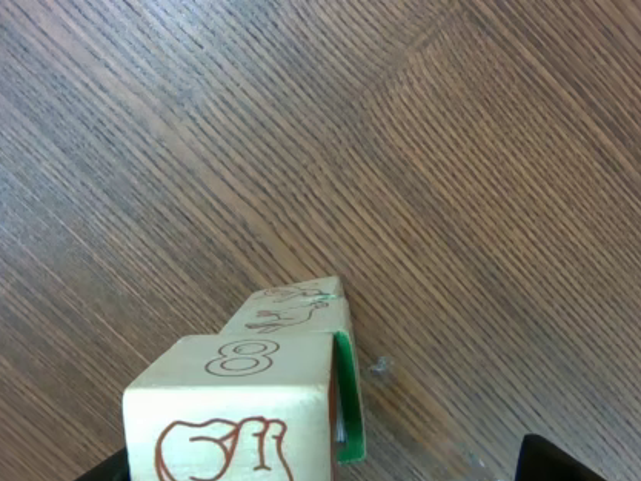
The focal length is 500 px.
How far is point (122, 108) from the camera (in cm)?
15.2
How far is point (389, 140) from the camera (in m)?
0.154
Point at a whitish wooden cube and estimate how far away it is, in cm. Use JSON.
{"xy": [231, 400], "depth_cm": 7.3}
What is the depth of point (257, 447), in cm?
7.4
